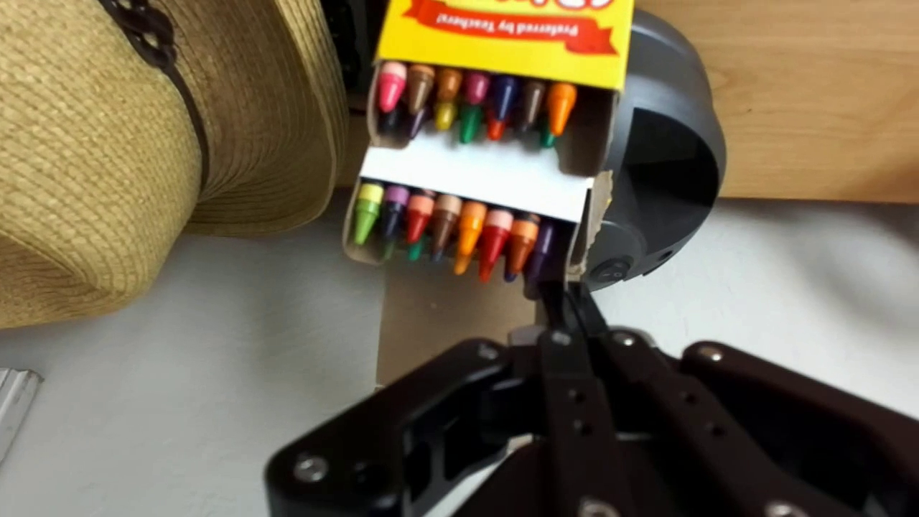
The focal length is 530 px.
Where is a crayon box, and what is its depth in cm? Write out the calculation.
Pixel: (550, 42)
Edge pixels: (367, 115), (608, 144)
Size in pixels = √((608 − 367)² + (144 − 115)²) = 243 px
Actual size ≈ 7.0 cm
Depth = focal length × actual size / size in pixels = 530 × 7.0 / 243 = 15.3 cm
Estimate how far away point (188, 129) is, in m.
0.226
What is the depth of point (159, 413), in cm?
29.4
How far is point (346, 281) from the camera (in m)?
0.348
